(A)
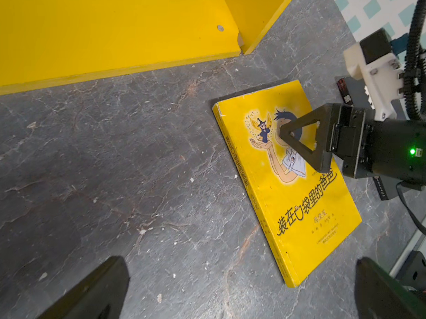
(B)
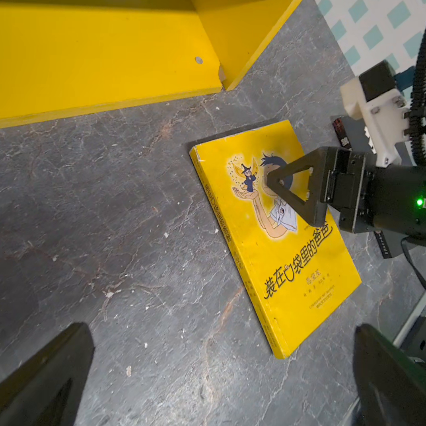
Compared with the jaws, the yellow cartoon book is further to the right in the image.
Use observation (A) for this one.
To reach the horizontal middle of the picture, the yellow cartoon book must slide left.
